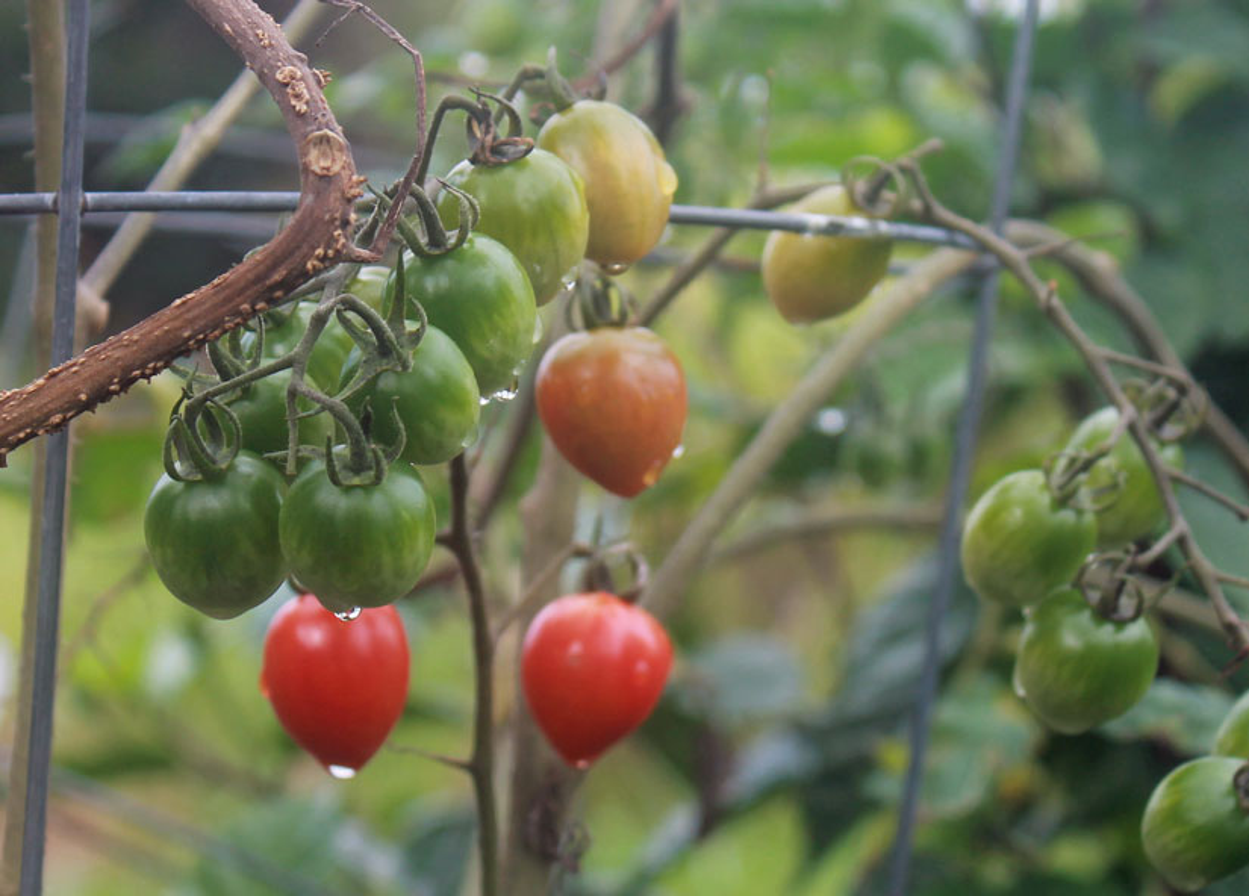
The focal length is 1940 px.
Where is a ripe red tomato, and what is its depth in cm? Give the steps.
Pixel: (336, 680)
Edges: (314, 597), (358, 768)
Size in the image = √((358 − 314)² + (768 − 597)²) = 177 px
True size ≈ 3.7 cm
Depth = focal length × true size / size in the image = 1940 × 3.7 / 177 = 40.6 cm
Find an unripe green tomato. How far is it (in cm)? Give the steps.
Pixel: (615, 177)
Edges: (583, 100), (644, 255)
Size in the image = √((644 − 583)² + (255 − 100)²) = 167 px
True size ≈ 3.2 cm
Depth = focal length × true size / size in the image = 1940 × 3.2 / 167 = 37.2 cm
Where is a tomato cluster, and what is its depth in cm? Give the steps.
Pixel: (1046, 562)
Edges: (1074, 731), (1077, 429)
Size in the image = √((1077 − 1074)² + (731 − 429)²) = 302 px
True size ≈ 6.6 cm
Depth = focal length × true size / size in the image = 1940 × 6.6 / 302 = 42.4 cm
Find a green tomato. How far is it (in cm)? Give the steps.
Pixel: (218, 536)
Edges: (202, 612), (239, 451)
Size in the image = √((239 − 202)² + (612 − 451)²) = 165 px
True size ≈ 2.9 cm
Depth = focal length × true size / size in the image = 1940 × 2.9 / 165 = 34.1 cm
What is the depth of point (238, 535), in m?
0.33
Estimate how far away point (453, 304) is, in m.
0.34
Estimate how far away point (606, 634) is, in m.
0.42
